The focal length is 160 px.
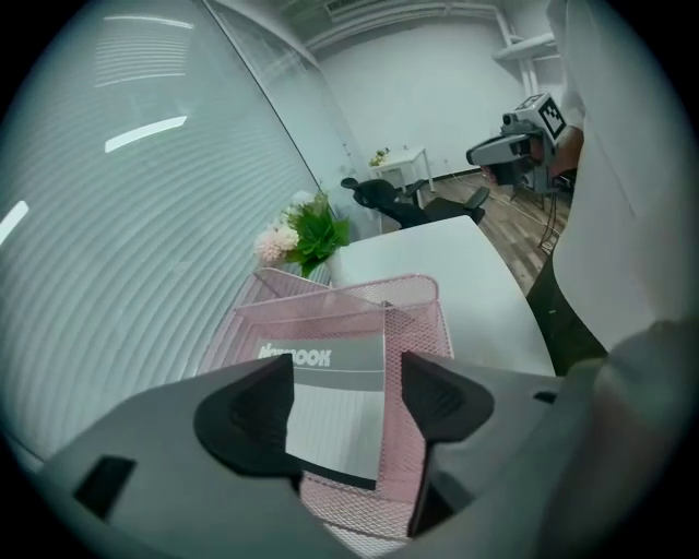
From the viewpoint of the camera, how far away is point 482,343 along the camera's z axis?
287mm

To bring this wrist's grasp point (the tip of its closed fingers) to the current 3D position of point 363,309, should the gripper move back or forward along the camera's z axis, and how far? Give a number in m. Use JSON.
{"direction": "forward", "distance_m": 0.081}

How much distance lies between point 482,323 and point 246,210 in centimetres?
62.1

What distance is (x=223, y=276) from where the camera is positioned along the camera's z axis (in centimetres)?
27.7

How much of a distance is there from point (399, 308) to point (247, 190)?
447mm

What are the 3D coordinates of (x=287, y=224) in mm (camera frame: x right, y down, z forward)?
(-127, -111, 319)

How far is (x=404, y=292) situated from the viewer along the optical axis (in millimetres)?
161

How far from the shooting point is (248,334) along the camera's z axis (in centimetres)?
26.4

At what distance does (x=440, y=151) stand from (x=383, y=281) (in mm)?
3157

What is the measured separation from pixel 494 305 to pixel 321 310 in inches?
15.97

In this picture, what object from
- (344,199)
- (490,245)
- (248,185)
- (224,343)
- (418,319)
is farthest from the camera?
(344,199)

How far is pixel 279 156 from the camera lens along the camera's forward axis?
48.2 centimetres

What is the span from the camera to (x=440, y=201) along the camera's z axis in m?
1.27

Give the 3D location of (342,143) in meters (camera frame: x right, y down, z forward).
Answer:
(-0.070, -1.318, 1.349)

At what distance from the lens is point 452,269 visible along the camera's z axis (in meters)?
0.44

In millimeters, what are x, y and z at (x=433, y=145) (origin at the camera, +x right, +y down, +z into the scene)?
(1316, -2090, 2018)

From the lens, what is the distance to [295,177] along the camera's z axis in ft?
1.83

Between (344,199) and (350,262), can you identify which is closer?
(350,262)

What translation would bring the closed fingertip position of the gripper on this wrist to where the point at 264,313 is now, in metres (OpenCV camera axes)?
(-0.144, 0.004, 0.134)

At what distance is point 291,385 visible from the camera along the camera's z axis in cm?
7.7

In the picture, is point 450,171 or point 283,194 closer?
point 283,194

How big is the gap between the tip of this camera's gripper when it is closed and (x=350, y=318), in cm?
9.3

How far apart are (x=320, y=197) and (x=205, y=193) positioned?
0.838ft

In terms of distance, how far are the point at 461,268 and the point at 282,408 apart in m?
0.52

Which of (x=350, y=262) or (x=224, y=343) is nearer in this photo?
(x=224, y=343)

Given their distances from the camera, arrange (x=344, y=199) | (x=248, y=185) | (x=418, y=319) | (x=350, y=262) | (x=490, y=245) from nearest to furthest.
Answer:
1. (x=418, y=319)
2. (x=248, y=185)
3. (x=490, y=245)
4. (x=350, y=262)
5. (x=344, y=199)

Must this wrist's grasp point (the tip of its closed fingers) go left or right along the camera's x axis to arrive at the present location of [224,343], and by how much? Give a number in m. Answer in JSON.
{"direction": "left", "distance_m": 0.225}
